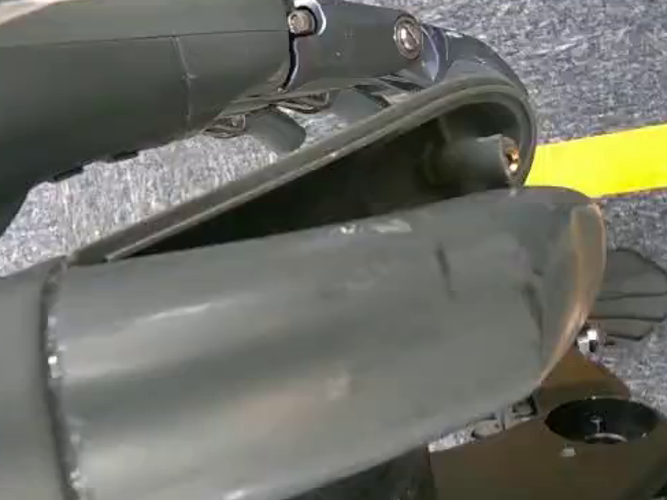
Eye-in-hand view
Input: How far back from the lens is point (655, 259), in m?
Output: 0.533 metres
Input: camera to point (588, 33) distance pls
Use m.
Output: 0.529 metres
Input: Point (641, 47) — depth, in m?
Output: 0.510 metres
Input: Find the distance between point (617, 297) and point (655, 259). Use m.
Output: 0.051 metres
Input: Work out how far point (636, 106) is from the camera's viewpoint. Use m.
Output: 0.520 metres
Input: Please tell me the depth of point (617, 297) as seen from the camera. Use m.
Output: 0.550 metres
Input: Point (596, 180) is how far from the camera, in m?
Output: 0.546 metres
